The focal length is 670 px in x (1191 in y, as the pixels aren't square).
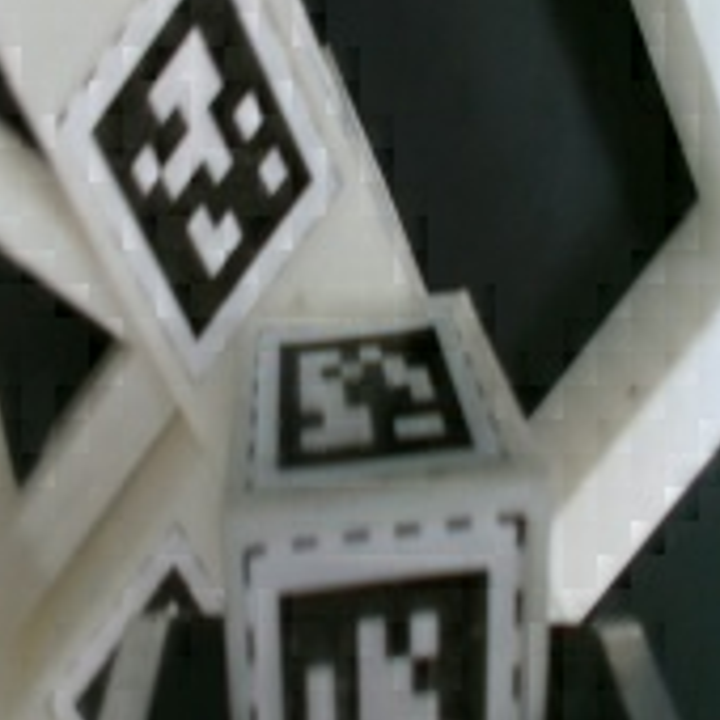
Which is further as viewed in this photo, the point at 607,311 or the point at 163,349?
the point at 607,311

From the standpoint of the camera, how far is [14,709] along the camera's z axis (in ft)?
0.341

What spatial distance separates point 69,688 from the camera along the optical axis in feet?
0.339

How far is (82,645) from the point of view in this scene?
103mm

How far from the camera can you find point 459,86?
0.613 ft

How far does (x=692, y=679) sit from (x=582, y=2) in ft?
0.458

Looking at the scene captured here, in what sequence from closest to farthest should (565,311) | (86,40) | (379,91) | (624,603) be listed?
(86,40)
(379,91)
(565,311)
(624,603)

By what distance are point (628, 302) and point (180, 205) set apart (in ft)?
0.505

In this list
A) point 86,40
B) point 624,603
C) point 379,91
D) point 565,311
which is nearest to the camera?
point 86,40

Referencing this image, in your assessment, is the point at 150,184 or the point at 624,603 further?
the point at 624,603

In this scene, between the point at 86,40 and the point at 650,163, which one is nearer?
the point at 86,40

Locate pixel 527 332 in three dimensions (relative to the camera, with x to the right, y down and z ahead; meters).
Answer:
(0.051, -0.005, 0.205)

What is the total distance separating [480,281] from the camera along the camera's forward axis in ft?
0.655

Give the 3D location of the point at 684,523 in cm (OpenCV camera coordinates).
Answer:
(10.6, 3.0, 22.5)

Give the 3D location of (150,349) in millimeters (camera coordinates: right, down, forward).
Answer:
(-30, -1, 95)

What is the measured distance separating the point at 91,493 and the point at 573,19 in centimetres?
14.6

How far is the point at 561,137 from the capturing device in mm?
194

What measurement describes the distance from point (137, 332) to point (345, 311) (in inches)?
1.25

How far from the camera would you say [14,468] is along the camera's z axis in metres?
0.193

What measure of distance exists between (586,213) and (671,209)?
0.085ft

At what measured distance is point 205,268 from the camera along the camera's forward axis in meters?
0.093

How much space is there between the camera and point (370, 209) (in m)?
0.095

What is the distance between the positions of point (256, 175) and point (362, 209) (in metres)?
0.015
